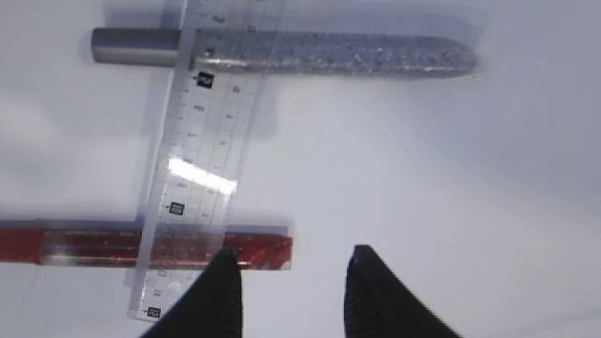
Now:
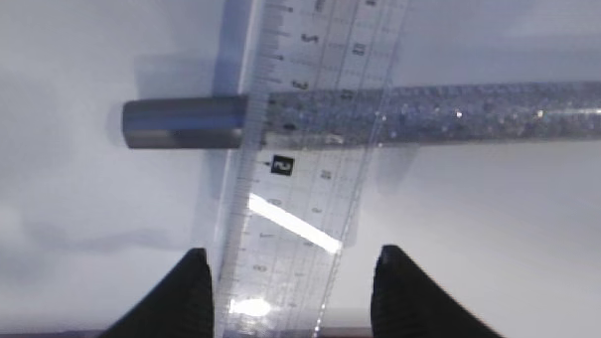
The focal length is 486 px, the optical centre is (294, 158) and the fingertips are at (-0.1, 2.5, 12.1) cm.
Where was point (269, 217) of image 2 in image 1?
[195, 120]
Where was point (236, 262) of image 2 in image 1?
[170, 155]
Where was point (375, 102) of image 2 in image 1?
[271, 37]
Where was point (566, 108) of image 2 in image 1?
[401, 51]
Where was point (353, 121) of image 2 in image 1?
[256, 50]
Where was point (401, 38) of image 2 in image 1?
out of view
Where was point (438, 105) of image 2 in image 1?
[317, 44]
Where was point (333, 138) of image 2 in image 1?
[241, 61]
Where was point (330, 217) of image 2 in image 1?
[238, 122]
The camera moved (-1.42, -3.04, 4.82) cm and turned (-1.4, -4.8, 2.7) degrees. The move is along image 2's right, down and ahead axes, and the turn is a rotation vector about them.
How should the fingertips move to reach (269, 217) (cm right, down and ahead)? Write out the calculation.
Same point in image 1: (195, 120)
Lens distortion: small
With the camera's turn undone = (195, 120) rotated by (1.4, 4.8, -2.7) degrees = (235, 112)
Parallax in y = 112 - 217 = -105 px
Pixels from centre = 112 - 158 = -46 px
Depth = (focal length × move down - pixels from centre × move ahead) / parallax = (486 × (-3.04) - (-46) × 4.82) / (-105) = (-1477.44 - (-221.72)) / (-105) = -1255.72 / (-105) = 12.0 cm
Right of the camera = (x - centre x) × depth / focal length = (269 - 294) × 12.0 / 486 = -0.6 cm
Down from the camera = (y - centre y) × depth / focal length = (217 - 158) × 12.0 / 486 = 1.5 cm
From the fingertips = (right, down, depth) - fingertips = (-0.6, 1.5, 12.0) - (-0.1, 2.5, 12.1) = (-0.5, -1.0, -0.1) cm
Would closing now pinch that exact spot? maybe
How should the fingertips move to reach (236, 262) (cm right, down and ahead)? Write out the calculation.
Same point in image 1: (170, 155)
Lens distortion: small
With the camera's turn undone = (170, 155) rotated by (1.4, 4.8, -2.7) degrees = (212, 148)
Parallax in y = 148 - 262 = -114 px
Pixels from centre = 148 - 158 = -10 px
Depth = (focal length × move down - pixels from centre × move ahead) / parallax = (486 × (-3.04) - (-10) × 4.82) / (-114) = (-1477.44 - (-48.2)) / (-114) = -1429.24 / (-114) = 12.5 cm
Right of the camera = (x - centre x) × depth / focal length = (236 - 294) × 12.5 / 486 = -1.5 cm
Down from the camera = (y - centre y) × depth / focal length = (262 - 158) × 12.5 / 486 = 2.7 cm
From the fingertips = (right, down, depth) - fingertips = (-1.5, 2.7, 12.5) - (-0.1, 2.5, 12.1) = (-1.4, 0.2, 0.4) cm
Would closing now pinch that exact spot? yes
